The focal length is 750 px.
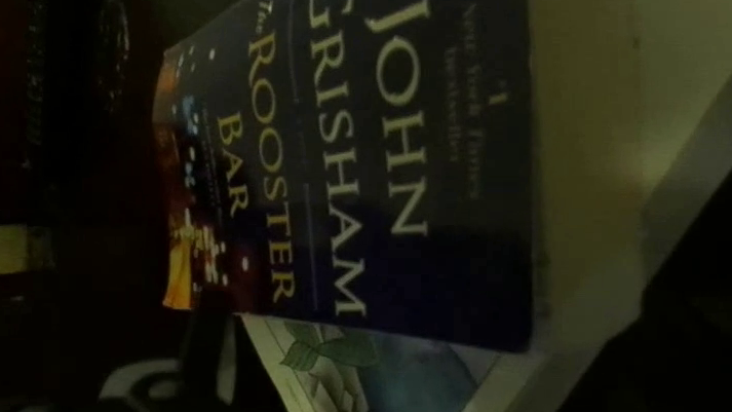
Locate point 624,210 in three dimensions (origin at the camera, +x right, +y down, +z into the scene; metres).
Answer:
(0.052, 0.001, 0.157)

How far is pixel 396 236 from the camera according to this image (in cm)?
18.0

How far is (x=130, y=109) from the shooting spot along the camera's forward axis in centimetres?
46.6

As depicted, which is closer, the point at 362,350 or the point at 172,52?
the point at 362,350

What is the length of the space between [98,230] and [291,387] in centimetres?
10.1

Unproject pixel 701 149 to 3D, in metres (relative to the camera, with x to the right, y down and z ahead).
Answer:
(0.066, -0.011, 0.158)

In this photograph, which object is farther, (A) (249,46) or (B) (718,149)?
(A) (249,46)

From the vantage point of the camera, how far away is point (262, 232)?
0.235 meters

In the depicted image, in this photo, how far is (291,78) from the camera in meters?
0.214

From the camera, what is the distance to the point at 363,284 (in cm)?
19.3

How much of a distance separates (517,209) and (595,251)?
0.059ft

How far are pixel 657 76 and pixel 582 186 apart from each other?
2.9 centimetres

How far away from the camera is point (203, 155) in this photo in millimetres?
265

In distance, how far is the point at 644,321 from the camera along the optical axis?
159mm

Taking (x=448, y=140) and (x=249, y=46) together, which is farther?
(x=249, y=46)

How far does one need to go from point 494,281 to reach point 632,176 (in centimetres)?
3.6

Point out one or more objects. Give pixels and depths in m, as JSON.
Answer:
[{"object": "paler book", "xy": [433, 390], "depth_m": 0.214}, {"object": "dark paperback", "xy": [342, 154], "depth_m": 0.197}]

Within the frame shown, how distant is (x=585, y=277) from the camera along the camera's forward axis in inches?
5.95
